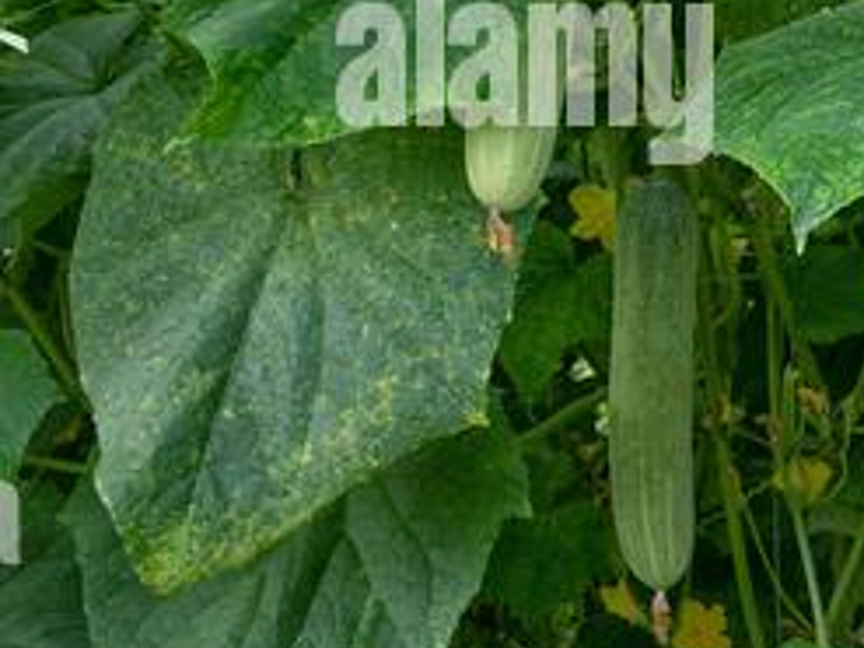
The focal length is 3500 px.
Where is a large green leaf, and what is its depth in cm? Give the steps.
Location: (271, 327)
Edges: (113, 516), (442, 131)
Span in the image = √((442 - 113)² + (516 - 131)²) = 506 px
Physical span ≈ 22.7 cm
Depth = focal length · physical span / span in the image = 3500 · 22.7 / 506 = 157.0 cm
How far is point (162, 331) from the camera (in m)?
1.586
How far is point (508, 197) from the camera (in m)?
1.547
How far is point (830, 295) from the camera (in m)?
1.956
